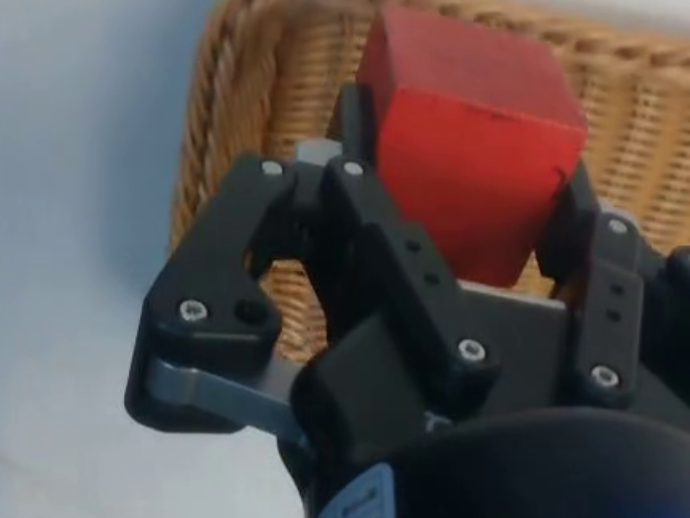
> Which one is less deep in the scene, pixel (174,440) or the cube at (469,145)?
cube at (469,145)
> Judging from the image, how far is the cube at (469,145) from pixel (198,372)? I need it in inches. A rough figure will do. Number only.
3
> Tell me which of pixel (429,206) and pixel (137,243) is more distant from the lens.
pixel (137,243)
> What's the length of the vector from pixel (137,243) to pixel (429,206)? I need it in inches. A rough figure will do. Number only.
10
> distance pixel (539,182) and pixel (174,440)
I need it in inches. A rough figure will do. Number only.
14
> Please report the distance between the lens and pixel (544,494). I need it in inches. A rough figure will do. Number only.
4
